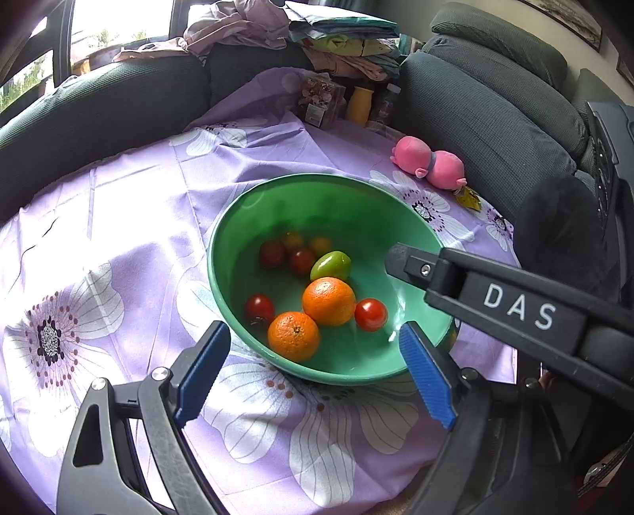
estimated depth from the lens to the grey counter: Can't see any grey counter
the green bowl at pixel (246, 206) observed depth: 208 mm
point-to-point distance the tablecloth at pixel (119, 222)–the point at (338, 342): 306 mm
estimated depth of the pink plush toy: 460 mm
